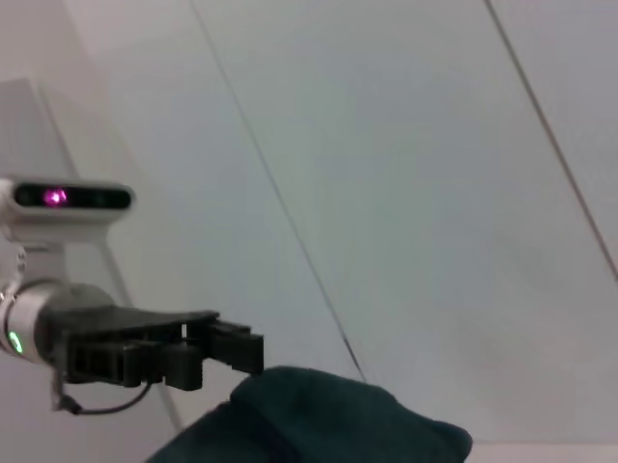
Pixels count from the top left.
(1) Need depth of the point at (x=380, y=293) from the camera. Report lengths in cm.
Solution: Approximately 65.6 cm
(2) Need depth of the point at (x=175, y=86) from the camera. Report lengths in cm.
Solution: Approximately 83.7 cm
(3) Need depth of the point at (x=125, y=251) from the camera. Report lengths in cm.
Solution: Approximately 117.2 cm
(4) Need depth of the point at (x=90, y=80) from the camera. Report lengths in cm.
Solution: Approximately 105.0 cm
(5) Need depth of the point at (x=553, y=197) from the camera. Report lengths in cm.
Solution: Approximately 47.4 cm
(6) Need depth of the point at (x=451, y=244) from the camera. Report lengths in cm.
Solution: Approximately 56.3 cm
